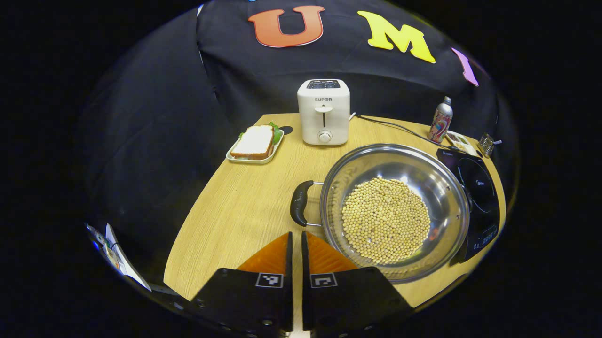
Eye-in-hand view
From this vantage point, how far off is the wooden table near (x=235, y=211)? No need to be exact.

Approx. 259 millimeters

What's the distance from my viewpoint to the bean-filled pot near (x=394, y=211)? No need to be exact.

Approx. 220 millimeters

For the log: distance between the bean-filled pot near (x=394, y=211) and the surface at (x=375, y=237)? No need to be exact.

Approx. 65 millimeters

